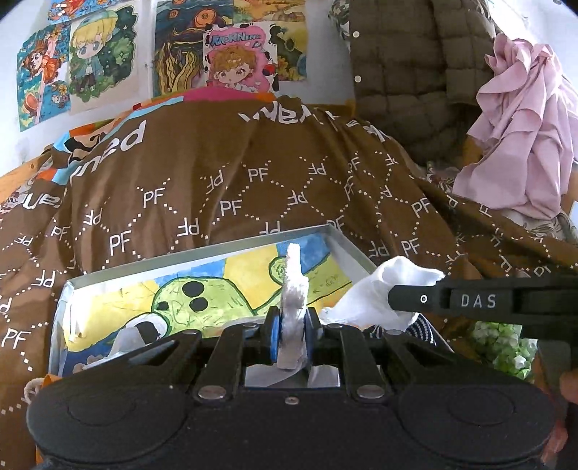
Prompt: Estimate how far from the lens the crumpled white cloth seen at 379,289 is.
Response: 19.4 cm.

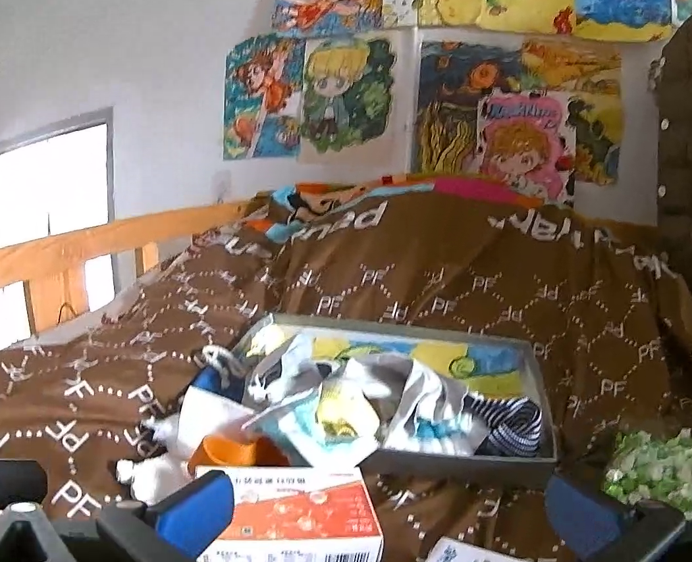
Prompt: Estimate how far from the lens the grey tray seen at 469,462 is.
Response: 37.6 cm.

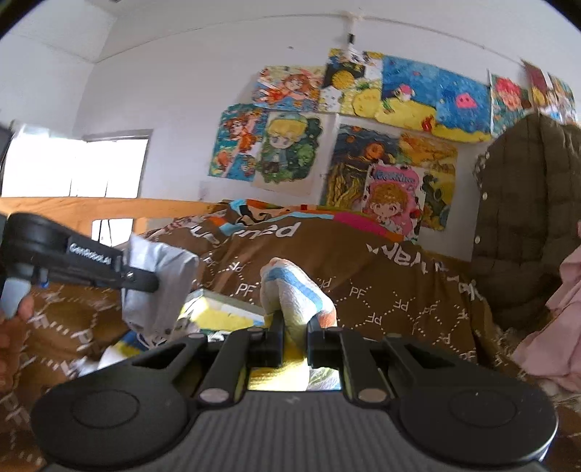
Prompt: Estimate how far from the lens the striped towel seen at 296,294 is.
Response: 13.8 cm.

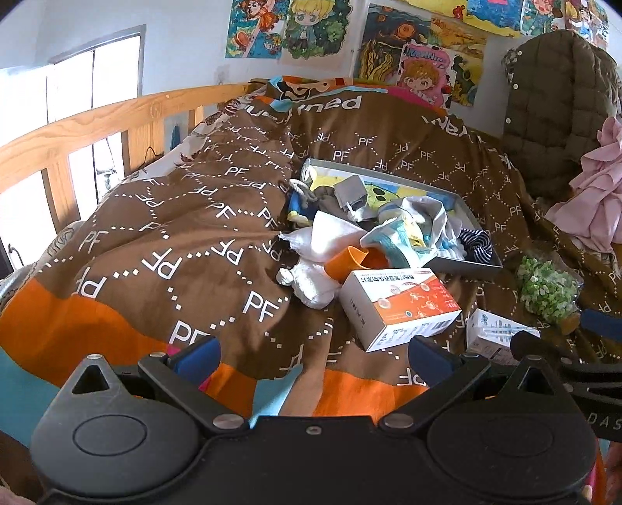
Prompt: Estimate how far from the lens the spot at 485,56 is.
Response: 80.6 cm.

